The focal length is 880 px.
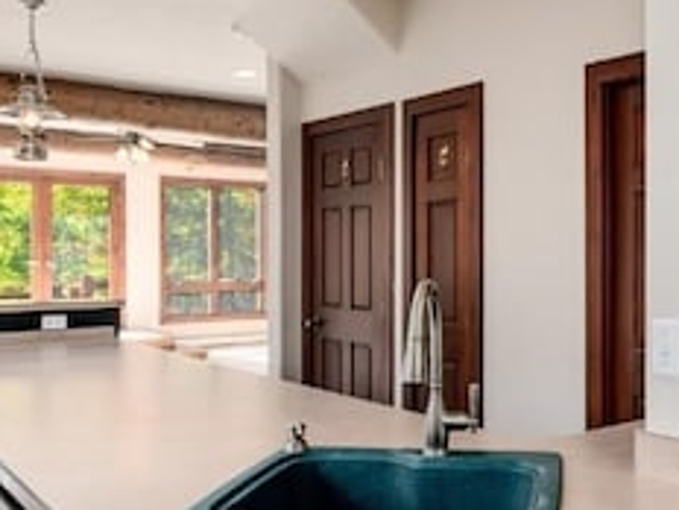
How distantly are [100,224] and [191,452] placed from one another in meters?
9.39

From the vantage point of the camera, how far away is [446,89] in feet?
12.6

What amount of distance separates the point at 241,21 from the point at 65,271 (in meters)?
6.68

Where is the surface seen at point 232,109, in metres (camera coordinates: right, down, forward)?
(-0.81, -1.16, 7.32)

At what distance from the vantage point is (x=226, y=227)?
11.9 m

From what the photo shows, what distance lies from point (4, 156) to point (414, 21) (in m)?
6.96

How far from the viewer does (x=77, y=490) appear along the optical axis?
169 cm

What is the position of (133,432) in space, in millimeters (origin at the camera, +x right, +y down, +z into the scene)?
(-481, 429, 2232)

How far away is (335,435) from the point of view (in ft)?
6.94

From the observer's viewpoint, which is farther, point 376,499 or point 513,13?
point 513,13

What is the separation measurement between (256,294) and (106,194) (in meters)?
2.31

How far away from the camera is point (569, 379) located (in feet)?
10.4

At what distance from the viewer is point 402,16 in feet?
13.6

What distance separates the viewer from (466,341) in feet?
12.1

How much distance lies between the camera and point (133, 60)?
241 inches

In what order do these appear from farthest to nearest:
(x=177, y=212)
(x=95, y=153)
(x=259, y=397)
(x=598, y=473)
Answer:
1. (x=177, y=212)
2. (x=95, y=153)
3. (x=259, y=397)
4. (x=598, y=473)

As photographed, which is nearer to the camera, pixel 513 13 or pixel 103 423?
pixel 103 423

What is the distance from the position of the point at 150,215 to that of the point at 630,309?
8914 millimetres

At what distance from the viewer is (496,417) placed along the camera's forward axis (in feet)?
11.6

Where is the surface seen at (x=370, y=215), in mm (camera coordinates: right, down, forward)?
(171, -193, 4376)

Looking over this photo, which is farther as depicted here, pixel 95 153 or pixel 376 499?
pixel 95 153

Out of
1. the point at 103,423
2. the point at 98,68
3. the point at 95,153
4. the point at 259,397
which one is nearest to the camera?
the point at 103,423

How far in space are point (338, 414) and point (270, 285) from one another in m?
2.49
